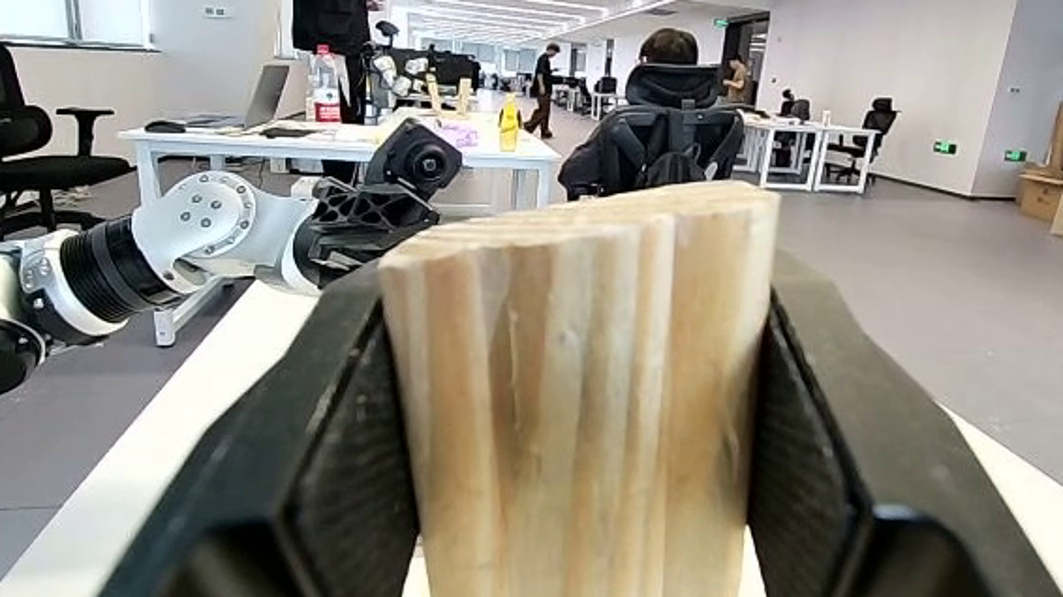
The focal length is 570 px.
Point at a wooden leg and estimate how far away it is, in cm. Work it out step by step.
Position in the image: (575, 338)
Edges: (406, 414), (750, 414)
Apparent size = 750 - 406 = 344 px
Real size ~ 4.2 cm
Depth = focal length * real size / apparent size = 570 * 4.2 / 344 = 7.0 cm
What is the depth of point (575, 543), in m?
0.073
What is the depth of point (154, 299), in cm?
34.7
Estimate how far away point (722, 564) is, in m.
0.075
